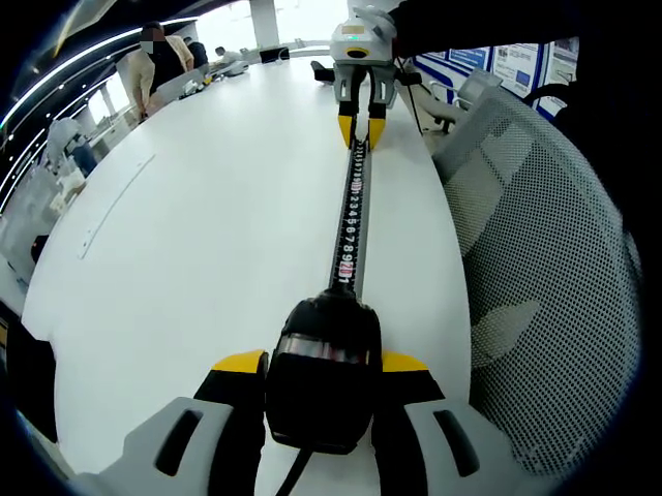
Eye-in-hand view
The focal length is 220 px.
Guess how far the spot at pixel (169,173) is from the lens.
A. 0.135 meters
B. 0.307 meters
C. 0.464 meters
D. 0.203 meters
B.

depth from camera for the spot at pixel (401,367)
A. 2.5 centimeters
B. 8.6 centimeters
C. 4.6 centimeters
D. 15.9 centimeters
B.

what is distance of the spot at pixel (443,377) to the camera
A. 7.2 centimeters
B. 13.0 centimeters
B.

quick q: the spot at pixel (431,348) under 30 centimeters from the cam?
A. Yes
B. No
A.

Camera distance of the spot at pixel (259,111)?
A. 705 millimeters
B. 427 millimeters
B.

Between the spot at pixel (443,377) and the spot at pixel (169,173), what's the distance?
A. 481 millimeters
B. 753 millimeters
A.

